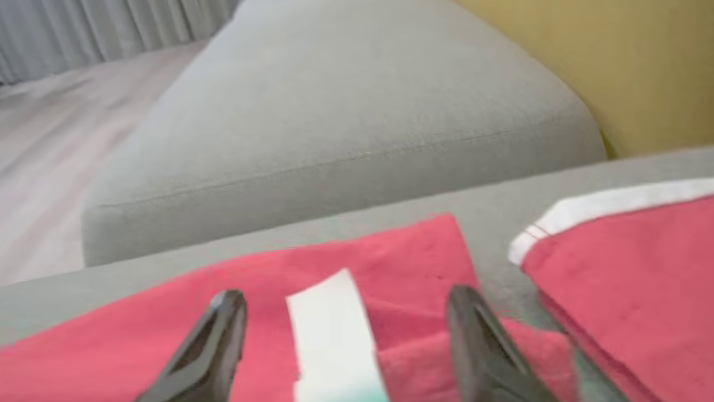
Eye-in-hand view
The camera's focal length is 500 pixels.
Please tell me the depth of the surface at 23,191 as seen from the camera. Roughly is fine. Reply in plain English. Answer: In this image, the depth of the surface at 23,191 is roughly 154cm.
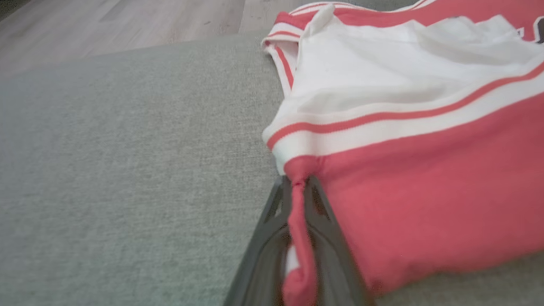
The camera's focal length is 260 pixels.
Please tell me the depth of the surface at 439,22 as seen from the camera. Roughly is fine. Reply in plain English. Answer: In this image, the depth of the surface at 439,22 is roughly 15cm.
